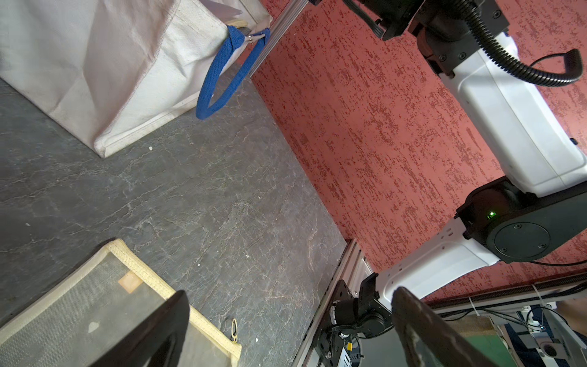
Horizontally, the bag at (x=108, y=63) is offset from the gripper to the left.
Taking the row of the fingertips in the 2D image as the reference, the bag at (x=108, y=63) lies above it.
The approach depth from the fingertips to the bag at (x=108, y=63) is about 20.7 cm.
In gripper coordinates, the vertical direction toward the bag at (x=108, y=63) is up.
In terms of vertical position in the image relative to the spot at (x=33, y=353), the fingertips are further up.
